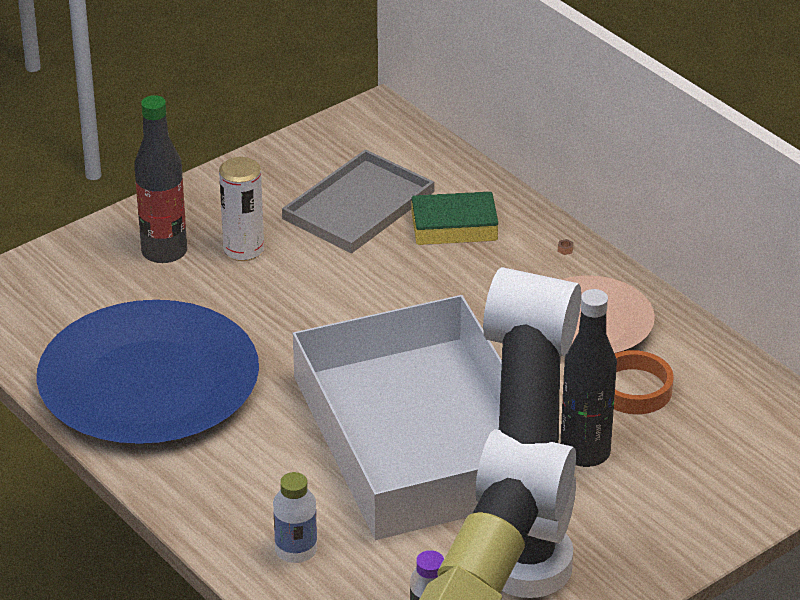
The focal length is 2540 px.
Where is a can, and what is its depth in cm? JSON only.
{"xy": [241, 208], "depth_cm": 322.8}
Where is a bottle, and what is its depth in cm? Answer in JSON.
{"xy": [589, 385], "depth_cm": 290.0}
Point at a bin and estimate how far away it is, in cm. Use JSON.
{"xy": [404, 409], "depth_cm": 305.4}
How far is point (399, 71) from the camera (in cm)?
355.9
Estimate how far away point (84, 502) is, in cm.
390.4
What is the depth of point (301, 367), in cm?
305.5
